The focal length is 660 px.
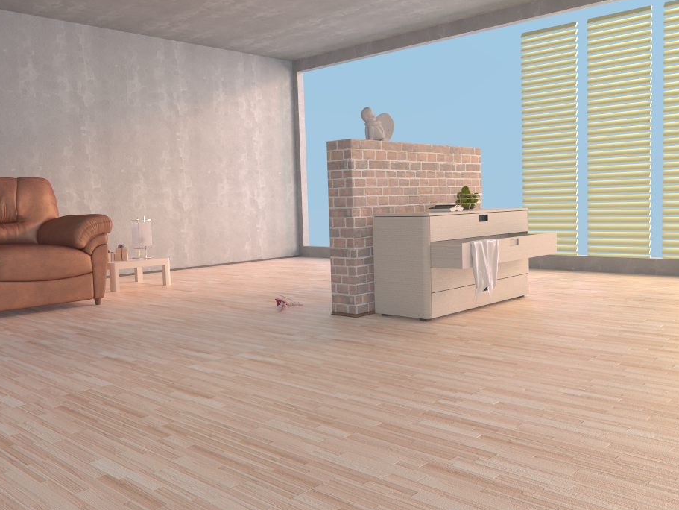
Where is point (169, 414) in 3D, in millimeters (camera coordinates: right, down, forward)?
(-569, 534, 2228)

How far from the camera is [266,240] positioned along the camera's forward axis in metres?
8.14

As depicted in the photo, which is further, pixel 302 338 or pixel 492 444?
pixel 302 338

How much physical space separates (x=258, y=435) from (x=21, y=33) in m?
5.43

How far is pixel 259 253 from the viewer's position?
8.07 metres

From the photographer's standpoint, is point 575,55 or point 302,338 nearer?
point 302,338

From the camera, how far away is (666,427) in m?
1.93

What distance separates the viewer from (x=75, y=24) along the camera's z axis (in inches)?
251

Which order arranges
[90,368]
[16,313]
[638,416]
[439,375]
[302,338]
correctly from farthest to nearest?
[16,313], [302,338], [90,368], [439,375], [638,416]

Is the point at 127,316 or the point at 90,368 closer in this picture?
the point at 90,368

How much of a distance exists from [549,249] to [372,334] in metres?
1.54

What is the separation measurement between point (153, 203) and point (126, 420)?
5.12 meters

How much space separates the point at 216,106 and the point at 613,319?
17.4 ft

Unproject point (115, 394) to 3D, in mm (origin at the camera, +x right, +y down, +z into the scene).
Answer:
(-837, 521, 2494)

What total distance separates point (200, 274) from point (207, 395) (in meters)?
4.37

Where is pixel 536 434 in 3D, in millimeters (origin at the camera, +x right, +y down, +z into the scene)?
(573, 522, 1915)

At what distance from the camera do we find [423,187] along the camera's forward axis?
438 centimetres

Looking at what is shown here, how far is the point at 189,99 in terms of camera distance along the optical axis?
730cm

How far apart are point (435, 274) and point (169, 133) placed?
438 cm

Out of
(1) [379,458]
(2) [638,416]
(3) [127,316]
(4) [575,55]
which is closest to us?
(1) [379,458]

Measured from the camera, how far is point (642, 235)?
5.56 m

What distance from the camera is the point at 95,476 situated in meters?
1.74

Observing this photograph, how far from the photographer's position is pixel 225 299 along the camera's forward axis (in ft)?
16.0
